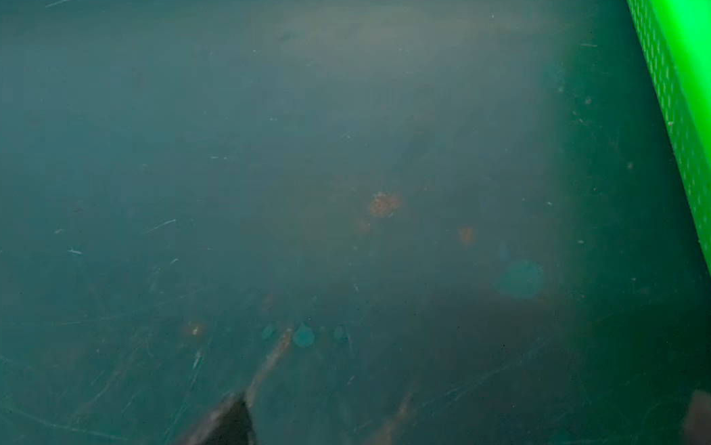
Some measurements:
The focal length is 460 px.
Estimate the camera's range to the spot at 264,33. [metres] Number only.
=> 0.293
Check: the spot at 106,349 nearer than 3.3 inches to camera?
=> no
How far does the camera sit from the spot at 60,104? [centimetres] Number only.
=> 29.8
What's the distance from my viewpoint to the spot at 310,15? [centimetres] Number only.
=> 29.3
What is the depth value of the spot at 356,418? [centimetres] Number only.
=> 16.9
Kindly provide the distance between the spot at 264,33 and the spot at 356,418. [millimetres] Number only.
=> 220
